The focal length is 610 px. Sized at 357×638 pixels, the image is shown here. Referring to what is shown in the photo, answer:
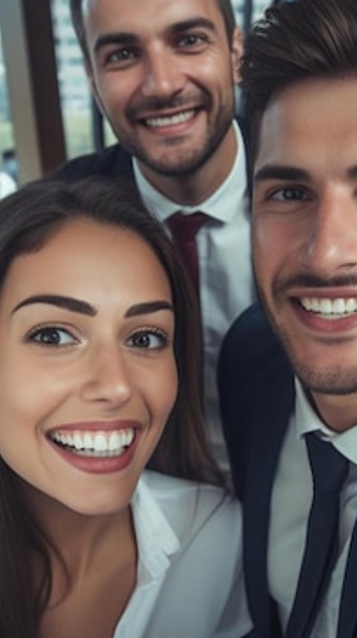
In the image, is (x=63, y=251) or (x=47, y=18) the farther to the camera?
(x=47, y=18)

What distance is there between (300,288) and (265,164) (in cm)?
22

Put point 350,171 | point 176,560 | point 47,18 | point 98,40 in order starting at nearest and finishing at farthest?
point 350,171 → point 176,560 → point 98,40 → point 47,18

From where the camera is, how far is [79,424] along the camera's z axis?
3.37ft

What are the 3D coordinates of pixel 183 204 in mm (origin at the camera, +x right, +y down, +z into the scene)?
(19, -388, 2118)

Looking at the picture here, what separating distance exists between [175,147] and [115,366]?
1.15 meters

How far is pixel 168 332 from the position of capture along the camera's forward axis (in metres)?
1.15

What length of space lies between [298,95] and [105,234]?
42 centimetres

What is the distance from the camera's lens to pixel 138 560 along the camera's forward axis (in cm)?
125

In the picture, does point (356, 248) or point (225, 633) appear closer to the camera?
point (356, 248)

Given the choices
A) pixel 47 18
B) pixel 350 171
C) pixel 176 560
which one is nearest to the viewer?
pixel 350 171

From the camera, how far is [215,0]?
203 cm

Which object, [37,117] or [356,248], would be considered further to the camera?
[37,117]

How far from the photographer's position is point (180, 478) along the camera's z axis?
135cm

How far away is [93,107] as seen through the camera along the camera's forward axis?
10.2 meters

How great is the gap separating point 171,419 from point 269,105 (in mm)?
674

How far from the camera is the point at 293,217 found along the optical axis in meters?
1.06

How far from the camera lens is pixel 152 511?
123cm

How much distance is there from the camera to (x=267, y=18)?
115 centimetres

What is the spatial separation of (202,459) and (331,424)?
32 cm

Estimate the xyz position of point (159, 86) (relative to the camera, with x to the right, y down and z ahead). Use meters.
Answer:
(-0.06, -0.72, 1.93)

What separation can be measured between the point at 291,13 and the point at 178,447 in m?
0.89

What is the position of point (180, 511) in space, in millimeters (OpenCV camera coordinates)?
(4, 401, 1264)
